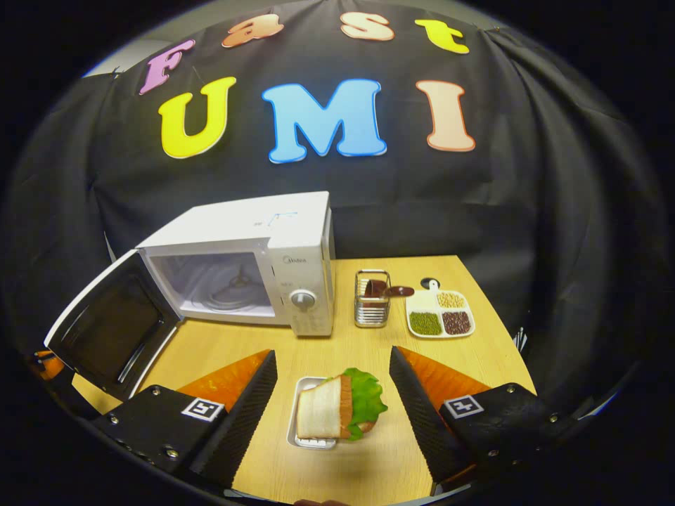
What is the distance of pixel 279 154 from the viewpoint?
59.0 centimetres

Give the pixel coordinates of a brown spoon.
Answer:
(378, 287)

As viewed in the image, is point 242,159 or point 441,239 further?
point 441,239

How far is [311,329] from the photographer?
1.405ft

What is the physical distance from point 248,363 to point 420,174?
0.687 meters

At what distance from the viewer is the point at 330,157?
600 mm

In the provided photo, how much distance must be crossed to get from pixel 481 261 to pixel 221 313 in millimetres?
861

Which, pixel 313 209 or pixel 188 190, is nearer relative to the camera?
pixel 313 209

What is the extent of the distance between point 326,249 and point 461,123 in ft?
2.114

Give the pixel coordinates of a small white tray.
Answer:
[304, 442]

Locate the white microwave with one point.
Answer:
(247, 273)

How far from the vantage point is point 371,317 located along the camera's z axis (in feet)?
1.516

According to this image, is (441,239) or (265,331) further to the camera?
(441,239)

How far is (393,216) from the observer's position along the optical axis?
2.238ft

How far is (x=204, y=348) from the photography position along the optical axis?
0.416 meters

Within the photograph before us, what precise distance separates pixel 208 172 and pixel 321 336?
2.121 feet

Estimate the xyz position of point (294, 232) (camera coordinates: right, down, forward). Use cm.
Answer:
(-7.3, -3.8, 37.2)

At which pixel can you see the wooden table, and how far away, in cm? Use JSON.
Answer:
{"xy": [373, 352], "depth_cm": 41.4}

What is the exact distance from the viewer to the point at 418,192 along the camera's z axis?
645 mm

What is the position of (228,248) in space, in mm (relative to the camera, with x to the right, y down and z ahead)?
(-189, -10, 355)

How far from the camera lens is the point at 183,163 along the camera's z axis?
22.20 inches
